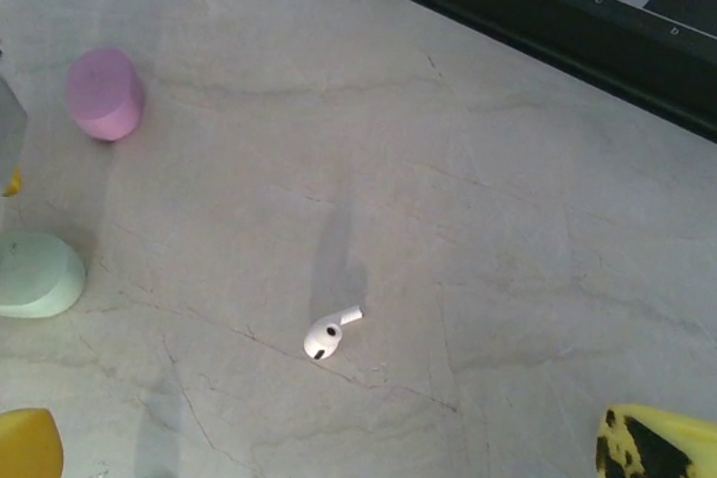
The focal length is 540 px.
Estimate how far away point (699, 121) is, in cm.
27.4
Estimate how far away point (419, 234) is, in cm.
27.2
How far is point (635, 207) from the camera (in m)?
0.264
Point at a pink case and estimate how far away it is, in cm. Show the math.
Location: (103, 94)
Edge pixels: (66, 94), (142, 94)
Apparent size = 142 − 66 = 76 px
Actual size ≈ 4.3 cm
Distance from the camera = focal length × actual size / apparent size = 540 × 4.3 / 76 = 30.6 cm
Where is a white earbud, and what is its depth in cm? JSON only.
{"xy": [328, 335], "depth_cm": 23.5}
